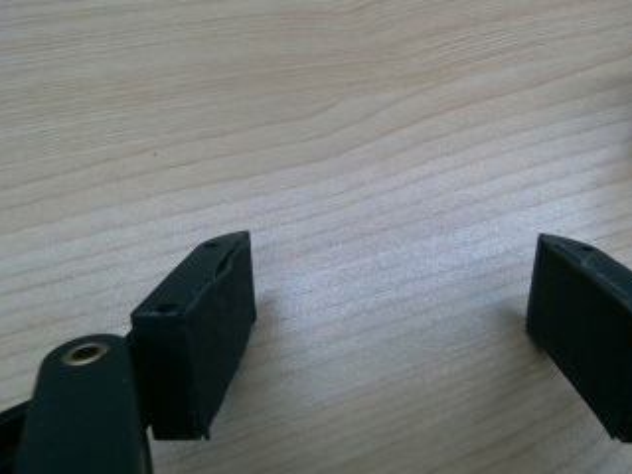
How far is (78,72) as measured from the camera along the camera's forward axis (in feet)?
0.525

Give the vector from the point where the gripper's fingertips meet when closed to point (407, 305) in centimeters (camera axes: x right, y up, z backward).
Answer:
(0.5, -1.0, 0.3)

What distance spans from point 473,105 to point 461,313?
0.242 ft

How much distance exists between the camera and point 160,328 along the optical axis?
0.065 m

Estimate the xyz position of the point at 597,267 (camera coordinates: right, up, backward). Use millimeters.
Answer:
(48, -5, -69)

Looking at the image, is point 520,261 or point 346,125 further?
point 346,125

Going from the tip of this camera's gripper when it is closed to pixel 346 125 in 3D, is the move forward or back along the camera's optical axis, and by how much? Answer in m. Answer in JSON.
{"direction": "forward", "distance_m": 0.027}

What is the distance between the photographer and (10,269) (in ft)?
0.401

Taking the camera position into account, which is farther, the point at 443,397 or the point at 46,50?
the point at 46,50

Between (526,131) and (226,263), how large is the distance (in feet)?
0.353

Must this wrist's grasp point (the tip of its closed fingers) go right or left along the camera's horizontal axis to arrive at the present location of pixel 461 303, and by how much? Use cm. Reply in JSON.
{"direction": "right", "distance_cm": 1.9}

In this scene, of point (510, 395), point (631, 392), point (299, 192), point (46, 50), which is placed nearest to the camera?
point (631, 392)

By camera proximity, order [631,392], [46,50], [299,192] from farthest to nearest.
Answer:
[46,50], [299,192], [631,392]

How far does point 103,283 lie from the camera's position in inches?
4.66

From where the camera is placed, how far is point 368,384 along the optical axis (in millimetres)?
101

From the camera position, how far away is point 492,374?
3.92 inches

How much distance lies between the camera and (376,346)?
0.105 meters

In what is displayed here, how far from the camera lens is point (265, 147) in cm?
13.7

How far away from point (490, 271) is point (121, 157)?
4.57 inches

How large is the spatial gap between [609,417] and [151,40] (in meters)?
0.181

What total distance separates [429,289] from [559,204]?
49 millimetres

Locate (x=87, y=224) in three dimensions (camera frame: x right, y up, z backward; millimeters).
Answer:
(-65, 4, -128)

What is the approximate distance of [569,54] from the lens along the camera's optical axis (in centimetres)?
15.1

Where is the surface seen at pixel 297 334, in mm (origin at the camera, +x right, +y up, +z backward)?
(-4, -24, -108)

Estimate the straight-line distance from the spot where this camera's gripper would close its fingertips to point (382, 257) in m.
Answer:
0.005

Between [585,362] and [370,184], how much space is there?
76mm

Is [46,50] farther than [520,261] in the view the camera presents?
Yes
